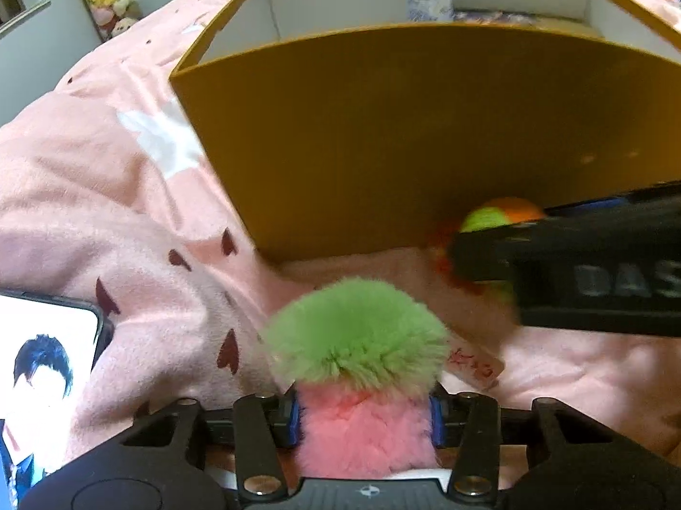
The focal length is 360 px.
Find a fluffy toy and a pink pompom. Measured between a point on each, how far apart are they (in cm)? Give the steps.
Fluffy toy: at (363, 353), depth ≈ 10.4 cm
Pink pompom: at (357, 435), depth ≈ 9.6 cm
Difference in the image plane ≈ 2.3 cm
Depth difference = 10.4 - 9.6 = 0.8 cm
Distance = √(difference in the image plane² + depth difference²) = √(2.3² + 0.8²) = 2.4 cm
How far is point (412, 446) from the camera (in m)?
0.096
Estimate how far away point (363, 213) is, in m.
0.160
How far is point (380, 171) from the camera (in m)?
0.139
